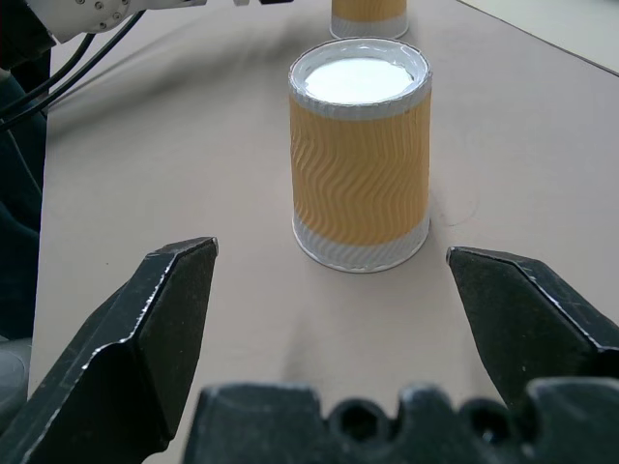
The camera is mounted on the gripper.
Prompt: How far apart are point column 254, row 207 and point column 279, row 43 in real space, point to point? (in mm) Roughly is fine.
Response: 218 mm.

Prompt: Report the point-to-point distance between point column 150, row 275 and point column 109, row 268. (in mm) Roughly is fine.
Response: 157 mm.

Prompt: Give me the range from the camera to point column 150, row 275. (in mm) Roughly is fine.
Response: 70 mm.

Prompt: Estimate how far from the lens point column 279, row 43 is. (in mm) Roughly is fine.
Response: 366 mm.

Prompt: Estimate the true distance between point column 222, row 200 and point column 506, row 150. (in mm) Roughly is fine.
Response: 177 mm.

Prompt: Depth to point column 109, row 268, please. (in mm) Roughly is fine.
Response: 206 mm.

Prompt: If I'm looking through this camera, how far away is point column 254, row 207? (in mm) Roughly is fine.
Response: 226 mm.

